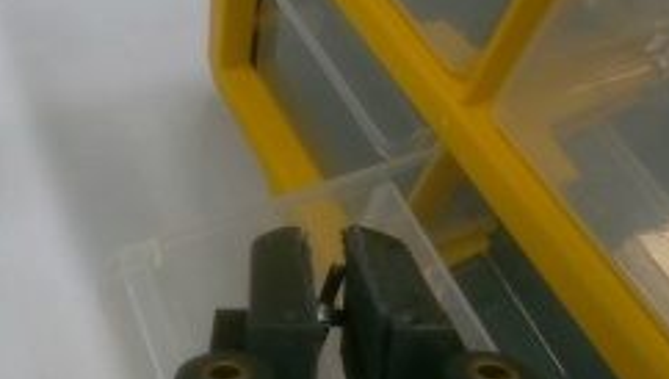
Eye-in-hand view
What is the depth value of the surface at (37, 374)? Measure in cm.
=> 20.8 cm
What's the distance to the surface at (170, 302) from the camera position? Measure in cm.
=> 13.0 cm
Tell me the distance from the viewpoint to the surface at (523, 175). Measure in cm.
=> 14.9 cm
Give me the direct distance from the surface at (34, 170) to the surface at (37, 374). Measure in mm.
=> 96 mm
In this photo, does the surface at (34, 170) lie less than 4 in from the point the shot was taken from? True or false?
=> False
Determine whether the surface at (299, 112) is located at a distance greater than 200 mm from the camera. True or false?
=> True
